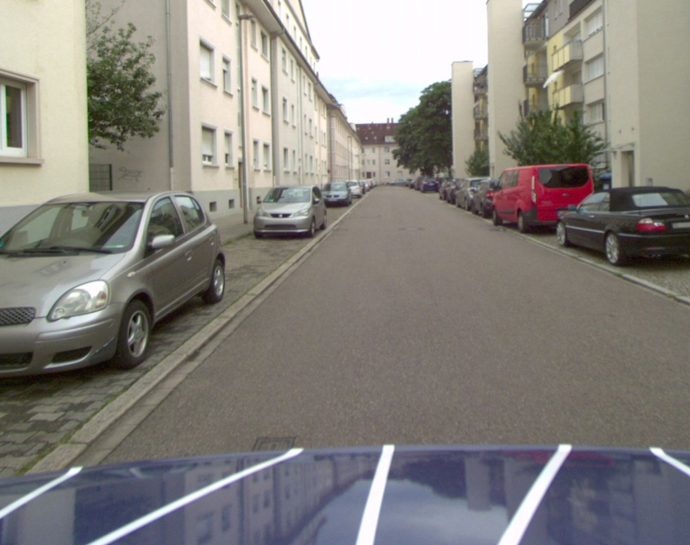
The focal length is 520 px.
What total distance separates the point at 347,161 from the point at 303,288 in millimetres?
71371

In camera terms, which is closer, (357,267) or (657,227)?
(657,227)

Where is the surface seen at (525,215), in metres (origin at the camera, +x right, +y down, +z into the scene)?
(5.03, -1.57, 14.01)

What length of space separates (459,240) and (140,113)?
955cm

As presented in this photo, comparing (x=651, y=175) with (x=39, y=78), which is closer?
(x=39, y=78)

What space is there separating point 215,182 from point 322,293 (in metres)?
13.3

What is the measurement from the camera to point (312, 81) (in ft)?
138

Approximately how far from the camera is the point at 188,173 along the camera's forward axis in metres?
17.5

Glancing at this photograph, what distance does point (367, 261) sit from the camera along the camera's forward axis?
1069cm

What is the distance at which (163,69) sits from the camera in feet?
55.7

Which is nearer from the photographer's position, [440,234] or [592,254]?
[592,254]

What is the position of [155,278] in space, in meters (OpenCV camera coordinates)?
(-1.78, 0.03, 5.23)

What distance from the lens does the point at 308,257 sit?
11.8 metres

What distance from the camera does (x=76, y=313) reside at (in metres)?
4.30

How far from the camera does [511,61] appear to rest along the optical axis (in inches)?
1535

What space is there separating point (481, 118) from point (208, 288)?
65.3 m

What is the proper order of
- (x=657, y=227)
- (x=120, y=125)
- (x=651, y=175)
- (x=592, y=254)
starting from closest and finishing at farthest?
(x=657, y=227) → (x=592, y=254) → (x=120, y=125) → (x=651, y=175)

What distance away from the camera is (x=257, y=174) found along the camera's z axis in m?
26.1

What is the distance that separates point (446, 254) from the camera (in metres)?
11.1

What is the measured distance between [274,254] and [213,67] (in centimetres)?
1081

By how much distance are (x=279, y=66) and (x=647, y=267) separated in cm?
2501

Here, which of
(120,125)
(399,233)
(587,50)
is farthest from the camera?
(587,50)

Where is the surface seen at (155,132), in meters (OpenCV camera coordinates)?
(-5.80, -4.36, 16.15)
